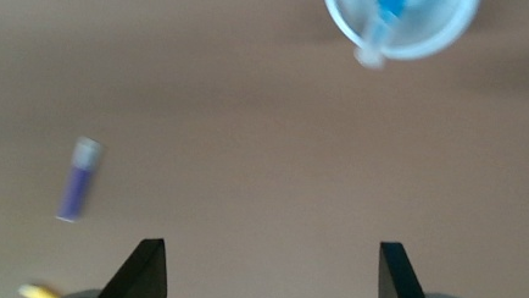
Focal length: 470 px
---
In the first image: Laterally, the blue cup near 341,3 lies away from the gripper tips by 3 centimetres to the right.
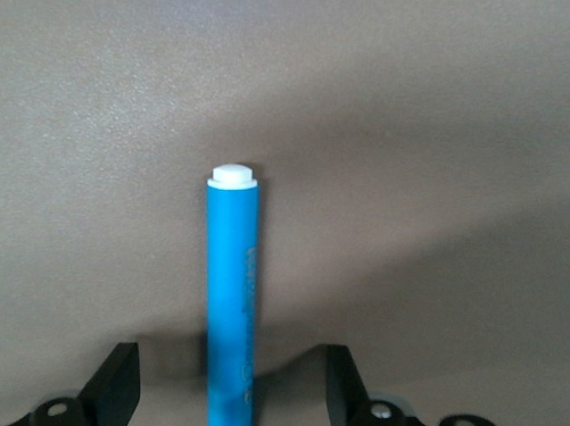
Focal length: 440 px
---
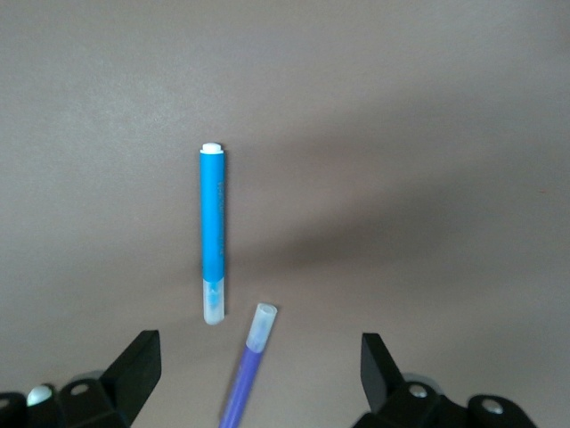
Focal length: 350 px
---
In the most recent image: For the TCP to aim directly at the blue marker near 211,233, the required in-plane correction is 4 centimetres to the left and 4 centimetres up.
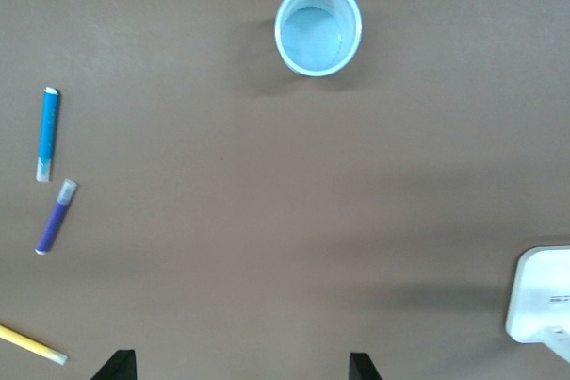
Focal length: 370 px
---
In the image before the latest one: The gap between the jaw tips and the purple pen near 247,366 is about 13 centimetres.
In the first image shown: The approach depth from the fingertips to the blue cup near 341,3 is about 16 centimetres.
